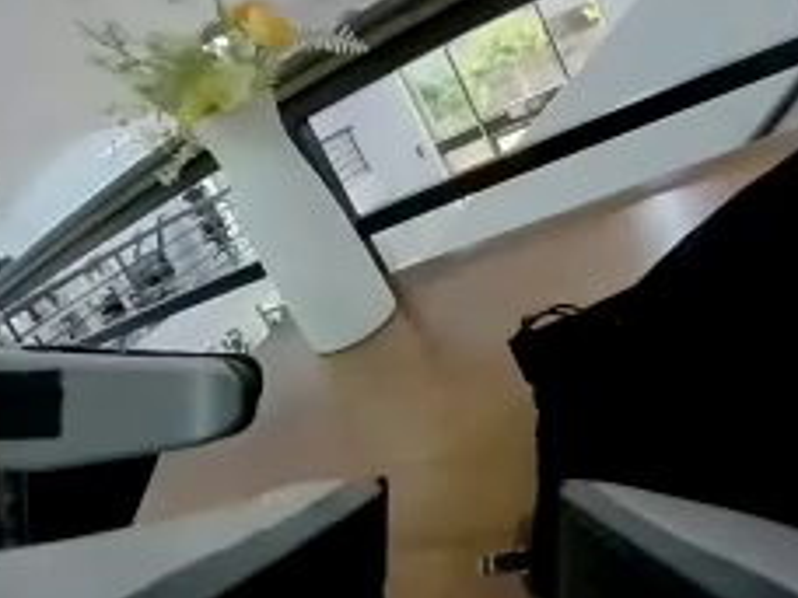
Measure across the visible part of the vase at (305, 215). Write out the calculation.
True span ≈ 8.7 cm
Edge pixels: (254, 247), (335, 198)
Apparent span = √((335 − 254)² + (247 − 198)²) = 95 px
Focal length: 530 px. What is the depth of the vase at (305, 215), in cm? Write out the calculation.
Distance = focal length × true span ÷ apparent span = 530 × 8.7 ÷ 95 = 48.5 cm
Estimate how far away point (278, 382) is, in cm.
48.4
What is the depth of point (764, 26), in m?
1.720
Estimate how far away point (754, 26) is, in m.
1.730
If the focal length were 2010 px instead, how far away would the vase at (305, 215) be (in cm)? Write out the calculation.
Distance = focal length × true span ÷ apparent span = 2010 × 8.7 ÷ 95 = 184.1 cm
